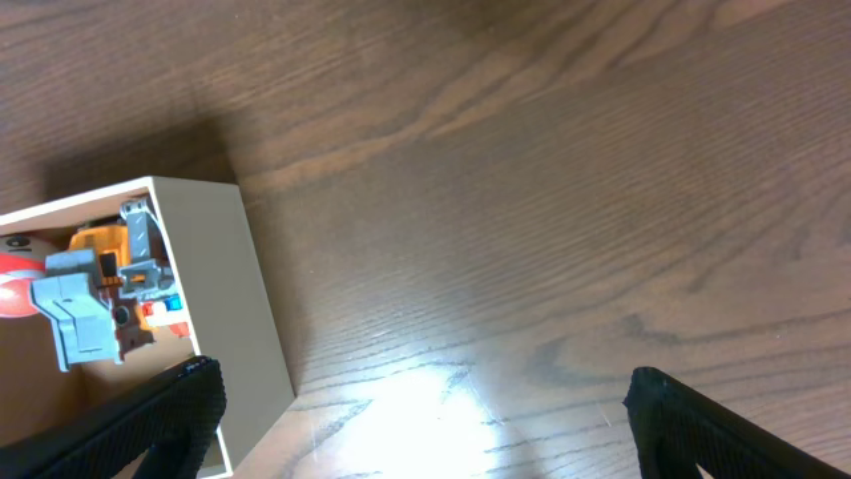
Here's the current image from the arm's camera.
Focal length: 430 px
Operator: Which side of the fingers is the red ball at (24, 252) on, and how far over? In cm, please. Answer in a sentence.
Robot: The lateral offset of the red ball at (24, 252) from the gripper fingertips is 27.7 cm to the left.
Operator: What distance along the pointing axis separates the jaws from the red ball at (24, 252)? In cm, please. Answer in a sentence.
Robot: Only counting the approach direction, the red ball at (24, 252) is forward of the fingertip plane by 19.1 cm.
